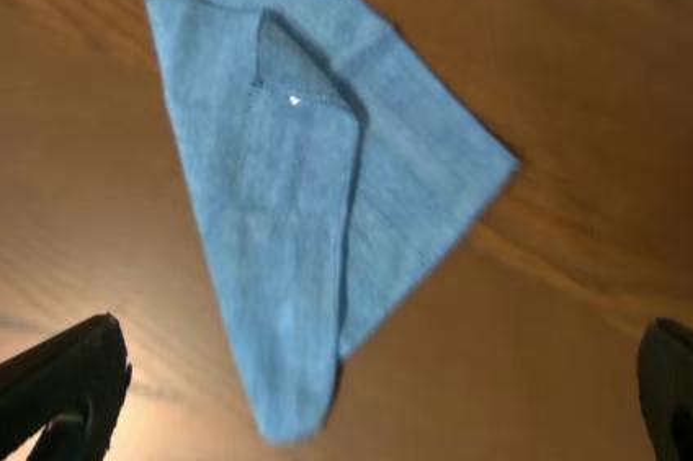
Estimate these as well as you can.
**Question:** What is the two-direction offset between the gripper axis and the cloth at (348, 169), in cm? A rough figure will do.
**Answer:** Move 2 cm left and 9 cm down.

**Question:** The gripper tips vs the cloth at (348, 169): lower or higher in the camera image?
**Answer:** The gripper tips are lower in the camera image.

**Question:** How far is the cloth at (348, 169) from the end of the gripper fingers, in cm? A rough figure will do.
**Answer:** My estimate: 29 cm.

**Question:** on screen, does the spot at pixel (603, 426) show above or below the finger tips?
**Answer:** In the picture, the spot at pixel (603, 426) is below the finger tips.

